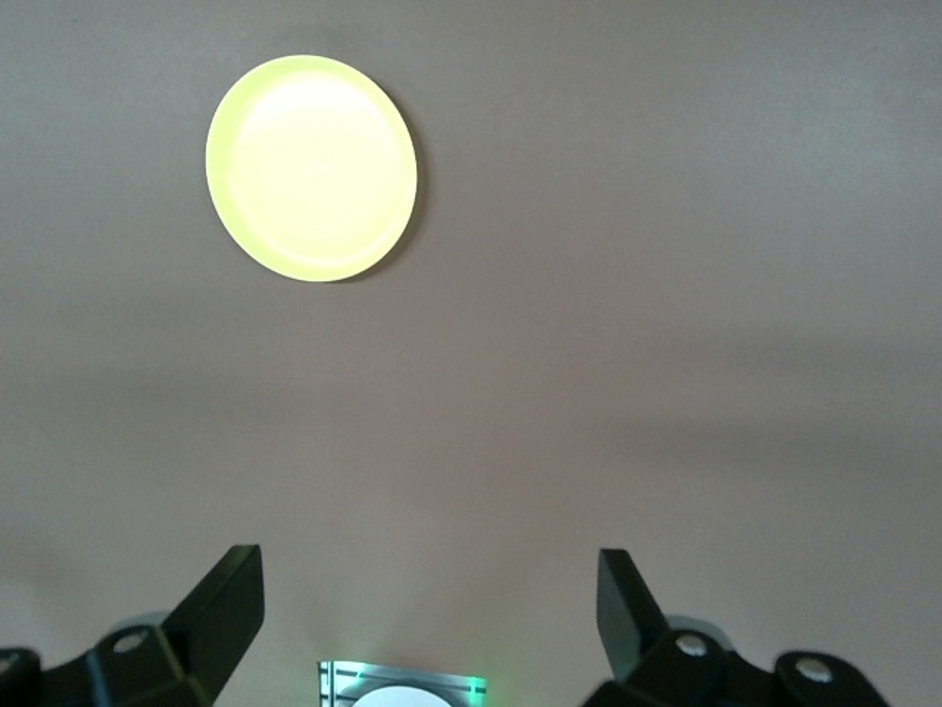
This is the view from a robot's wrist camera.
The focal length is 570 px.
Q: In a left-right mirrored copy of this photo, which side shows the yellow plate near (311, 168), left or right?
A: right
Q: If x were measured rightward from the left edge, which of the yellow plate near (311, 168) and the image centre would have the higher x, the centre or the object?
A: the centre
